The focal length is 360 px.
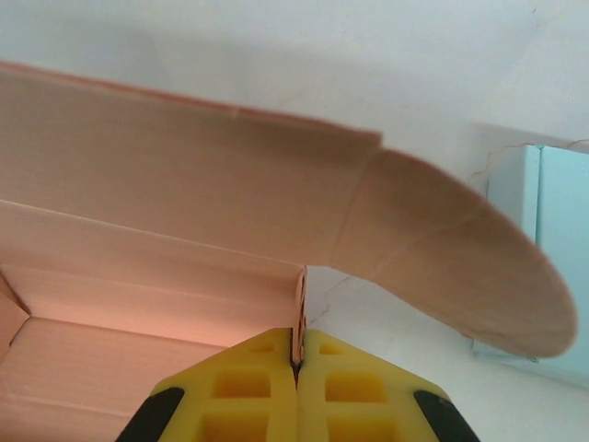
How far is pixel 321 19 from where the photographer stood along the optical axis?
0.245 meters

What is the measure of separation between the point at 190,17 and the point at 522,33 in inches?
8.90

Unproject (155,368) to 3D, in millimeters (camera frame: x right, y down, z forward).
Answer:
(-65, 70, 170)

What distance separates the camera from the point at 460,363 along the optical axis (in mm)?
185

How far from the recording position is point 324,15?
0.808ft

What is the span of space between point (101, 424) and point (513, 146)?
26.5cm

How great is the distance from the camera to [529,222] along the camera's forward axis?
0.533 ft

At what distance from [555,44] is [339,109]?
155 mm

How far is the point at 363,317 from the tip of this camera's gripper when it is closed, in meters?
0.105

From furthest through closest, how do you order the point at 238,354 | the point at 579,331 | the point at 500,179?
the point at 500,179
the point at 579,331
the point at 238,354

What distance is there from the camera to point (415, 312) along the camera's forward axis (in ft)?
0.631

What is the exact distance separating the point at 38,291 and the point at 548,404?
251 mm

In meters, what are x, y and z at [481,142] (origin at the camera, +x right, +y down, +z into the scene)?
(0.116, -0.048, 0.220)

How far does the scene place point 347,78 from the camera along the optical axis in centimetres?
23.2

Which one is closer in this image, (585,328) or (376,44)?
(585,328)

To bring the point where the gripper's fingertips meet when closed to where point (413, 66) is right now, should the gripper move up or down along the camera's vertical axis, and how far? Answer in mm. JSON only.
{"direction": "up", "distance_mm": 134}

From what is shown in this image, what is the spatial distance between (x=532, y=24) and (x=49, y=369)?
1.156 feet

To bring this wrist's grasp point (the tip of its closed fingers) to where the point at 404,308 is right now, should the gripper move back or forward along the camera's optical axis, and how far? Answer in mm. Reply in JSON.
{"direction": "forward", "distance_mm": 99}

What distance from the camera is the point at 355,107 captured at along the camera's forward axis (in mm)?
226

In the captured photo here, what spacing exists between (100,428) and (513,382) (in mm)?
198

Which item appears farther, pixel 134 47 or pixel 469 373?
pixel 134 47

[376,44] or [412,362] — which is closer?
[412,362]

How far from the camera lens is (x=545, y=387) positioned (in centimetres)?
18.1

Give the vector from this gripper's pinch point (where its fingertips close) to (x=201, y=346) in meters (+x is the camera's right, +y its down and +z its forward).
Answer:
(-0.046, 0.028, 0.083)

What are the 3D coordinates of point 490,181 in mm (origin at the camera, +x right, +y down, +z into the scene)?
(115, -23, 209)

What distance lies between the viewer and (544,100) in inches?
8.97

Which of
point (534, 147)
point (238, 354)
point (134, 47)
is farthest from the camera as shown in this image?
point (134, 47)
